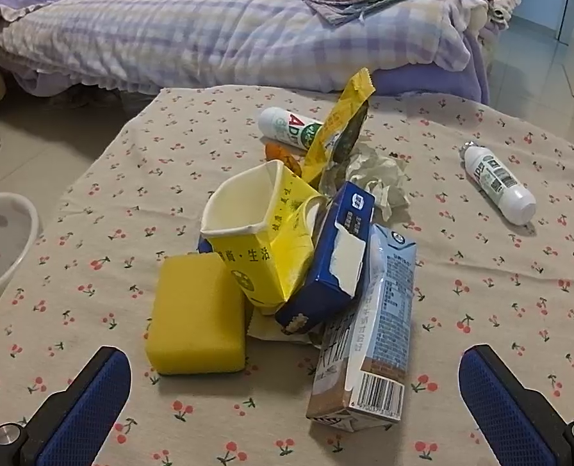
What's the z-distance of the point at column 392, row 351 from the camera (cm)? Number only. 19.8
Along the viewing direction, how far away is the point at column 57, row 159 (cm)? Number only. 103.9
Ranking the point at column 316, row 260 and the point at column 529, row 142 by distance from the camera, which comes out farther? point at column 529, row 142
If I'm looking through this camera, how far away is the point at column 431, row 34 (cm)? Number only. 44.5
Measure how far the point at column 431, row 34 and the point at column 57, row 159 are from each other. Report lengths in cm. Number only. 106.2
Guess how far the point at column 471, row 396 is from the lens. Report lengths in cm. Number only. 9.6
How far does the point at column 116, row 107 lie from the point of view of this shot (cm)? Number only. 126.8
